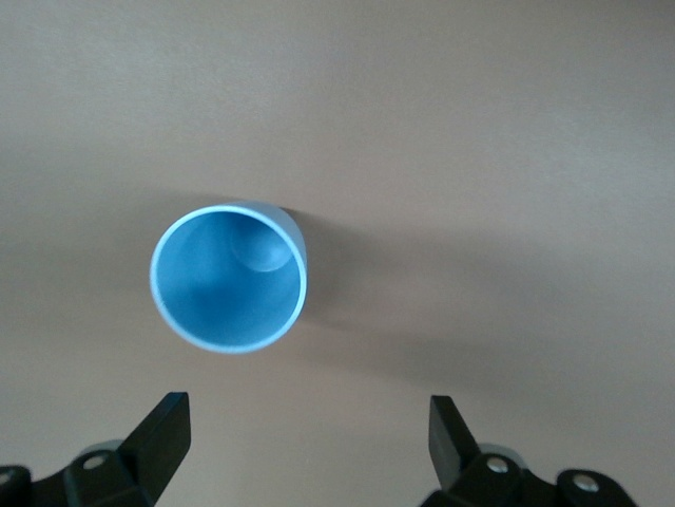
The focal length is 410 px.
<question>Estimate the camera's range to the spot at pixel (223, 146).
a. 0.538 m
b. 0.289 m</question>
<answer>b</answer>
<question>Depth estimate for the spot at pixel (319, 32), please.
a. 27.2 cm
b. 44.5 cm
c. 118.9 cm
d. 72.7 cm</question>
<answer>a</answer>
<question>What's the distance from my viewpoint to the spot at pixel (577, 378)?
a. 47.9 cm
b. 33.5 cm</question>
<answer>b</answer>
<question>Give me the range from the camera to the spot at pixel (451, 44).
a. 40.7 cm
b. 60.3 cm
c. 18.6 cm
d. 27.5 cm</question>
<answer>d</answer>
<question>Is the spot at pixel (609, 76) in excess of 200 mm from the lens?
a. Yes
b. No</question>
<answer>a</answer>
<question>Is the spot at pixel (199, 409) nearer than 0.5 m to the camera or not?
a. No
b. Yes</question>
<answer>b</answer>
